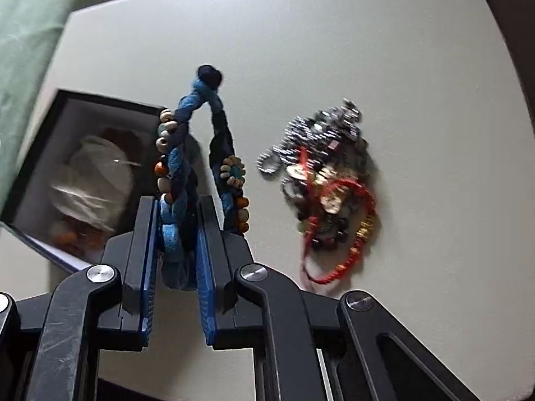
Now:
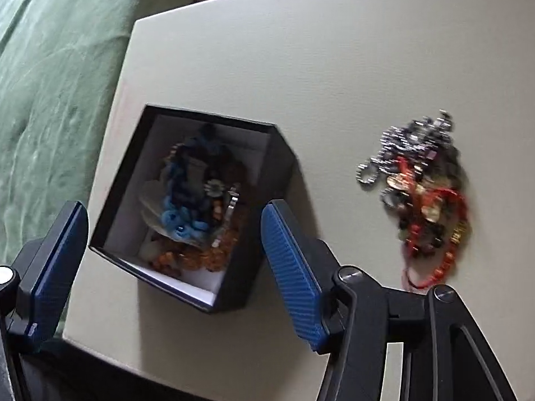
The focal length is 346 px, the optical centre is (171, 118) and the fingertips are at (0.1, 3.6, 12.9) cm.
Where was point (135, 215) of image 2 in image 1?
[44, 195]
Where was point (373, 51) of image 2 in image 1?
[285, 43]
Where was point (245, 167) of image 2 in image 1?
[150, 153]
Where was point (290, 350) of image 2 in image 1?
[184, 340]
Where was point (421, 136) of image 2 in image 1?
[324, 126]
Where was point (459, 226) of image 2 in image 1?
[366, 221]
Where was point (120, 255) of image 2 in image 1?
[27, 232]
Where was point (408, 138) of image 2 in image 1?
[311, 127]
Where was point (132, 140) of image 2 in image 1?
[43, 123]
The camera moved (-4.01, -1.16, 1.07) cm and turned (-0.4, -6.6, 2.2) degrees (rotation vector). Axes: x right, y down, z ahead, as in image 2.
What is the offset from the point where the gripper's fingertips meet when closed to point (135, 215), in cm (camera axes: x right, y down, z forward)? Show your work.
Match in image 1: (44, 195)
Lens distortion: too large to triangulate
Depth by eye ≈ 25.2 cm
Right of the camera ≈ -2.7 cm
Down from the camera ≈ 7.2 cm
From the fingertips = (right, down, depth) - fingertips = (-2.7, 7.2, 25.2) - (0.1, 3.6, 12.9) = (-2.8, 3.6, 12.3) cm
Between the fingers? no
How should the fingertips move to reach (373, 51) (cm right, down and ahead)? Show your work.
Match in image 1: (285, 43)
Lens distortion: too large to triangulate
Depth by eye ≈ 23.1 cm
Right of the camera ≈ 15.5 cm
Down from the camera ≈ -5.2 cm
From the fingertips = (right, down, depth) - fingertips = (15.5, -5.2, 23.1) - (0.1, 3.6, 12.9) = (15.4, -8.8, 10.2) cm
Between the fingers? no
